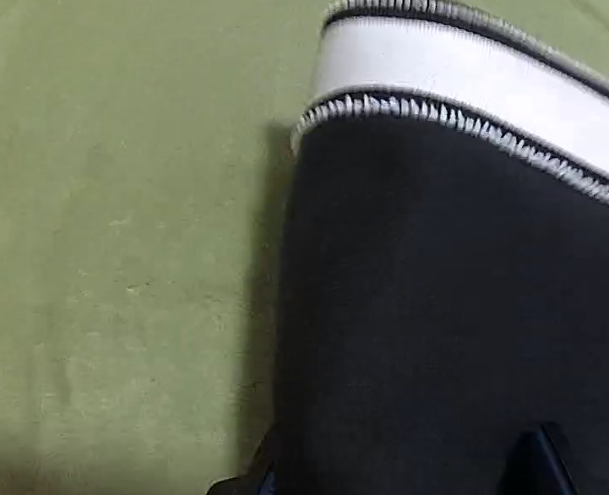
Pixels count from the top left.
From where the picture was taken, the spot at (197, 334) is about 14 centimetres away.
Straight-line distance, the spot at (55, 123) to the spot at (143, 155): 4 centimetres.
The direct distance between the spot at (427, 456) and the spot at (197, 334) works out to 7 centimetres.
